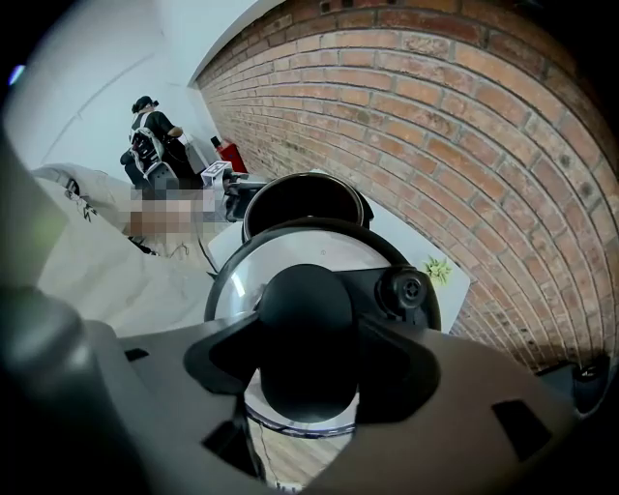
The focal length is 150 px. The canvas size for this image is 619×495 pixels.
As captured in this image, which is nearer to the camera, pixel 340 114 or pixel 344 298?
pixel 344 298

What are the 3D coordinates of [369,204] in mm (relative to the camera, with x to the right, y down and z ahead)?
(230, -151, 524)

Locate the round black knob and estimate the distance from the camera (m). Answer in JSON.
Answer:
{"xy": [302, 310], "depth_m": 0.092}

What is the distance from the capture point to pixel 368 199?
1.761 feet

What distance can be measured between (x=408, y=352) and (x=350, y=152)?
587 mm

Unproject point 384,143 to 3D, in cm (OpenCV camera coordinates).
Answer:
(22.4, -30.0, 36.0)

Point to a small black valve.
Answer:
[406,287]

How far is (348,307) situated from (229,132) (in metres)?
2.11

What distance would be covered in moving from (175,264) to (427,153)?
2.12 m

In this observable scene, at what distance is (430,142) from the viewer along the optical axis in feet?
0.84

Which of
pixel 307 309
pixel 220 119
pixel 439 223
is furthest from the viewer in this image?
pixel 220 119

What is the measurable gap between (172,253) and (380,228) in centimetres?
205.9

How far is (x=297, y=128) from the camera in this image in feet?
1.93

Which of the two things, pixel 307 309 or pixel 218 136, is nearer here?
pixel 307 309

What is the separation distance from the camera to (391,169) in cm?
40.2

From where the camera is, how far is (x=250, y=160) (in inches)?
56.16

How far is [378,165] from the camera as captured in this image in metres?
0.43

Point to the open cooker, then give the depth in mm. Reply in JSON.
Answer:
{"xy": [253, 208], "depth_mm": 278}

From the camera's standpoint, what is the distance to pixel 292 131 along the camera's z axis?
0.63m

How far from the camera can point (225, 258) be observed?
1.597ft
